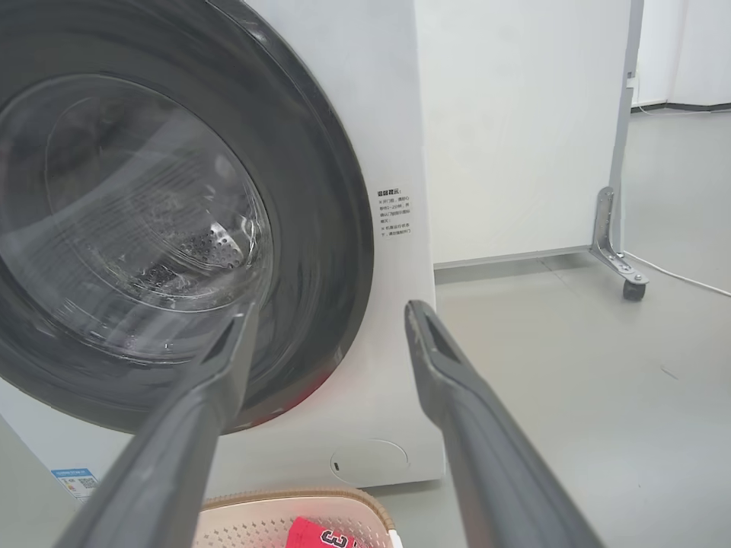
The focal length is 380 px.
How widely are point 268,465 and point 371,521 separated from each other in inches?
6.88

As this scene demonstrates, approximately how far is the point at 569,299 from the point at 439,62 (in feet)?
2.115

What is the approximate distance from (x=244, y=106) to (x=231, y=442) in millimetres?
413

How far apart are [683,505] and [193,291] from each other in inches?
27.79

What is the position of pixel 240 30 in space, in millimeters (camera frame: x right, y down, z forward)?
(-92, -179, 282)

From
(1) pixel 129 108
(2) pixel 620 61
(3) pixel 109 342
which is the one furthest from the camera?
(2) pixel 620 61

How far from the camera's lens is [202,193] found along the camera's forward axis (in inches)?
15.37

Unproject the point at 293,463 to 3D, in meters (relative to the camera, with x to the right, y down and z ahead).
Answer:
(-0.103, 0.272, 0.511)

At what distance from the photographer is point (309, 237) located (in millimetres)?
364

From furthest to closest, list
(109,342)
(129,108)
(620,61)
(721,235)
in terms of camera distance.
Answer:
(721,235), (620,61), (109,342), (129,108)

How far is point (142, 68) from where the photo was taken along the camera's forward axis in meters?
0.300

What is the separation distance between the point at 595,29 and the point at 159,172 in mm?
898

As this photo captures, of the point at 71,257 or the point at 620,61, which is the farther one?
the point at 620,61

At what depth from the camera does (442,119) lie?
2.920 feet

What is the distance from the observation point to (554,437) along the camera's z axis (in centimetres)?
62.0

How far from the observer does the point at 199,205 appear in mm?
398

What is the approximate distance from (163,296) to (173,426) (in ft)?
1.409

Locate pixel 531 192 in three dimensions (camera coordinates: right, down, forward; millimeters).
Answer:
(413, -202, 976)

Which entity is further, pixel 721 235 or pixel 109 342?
pixel 721 235

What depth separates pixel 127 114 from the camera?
1.100 feet

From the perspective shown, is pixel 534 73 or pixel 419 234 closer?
pixel 419 234

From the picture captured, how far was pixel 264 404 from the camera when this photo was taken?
42.5 centimetres

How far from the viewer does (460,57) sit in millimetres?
838
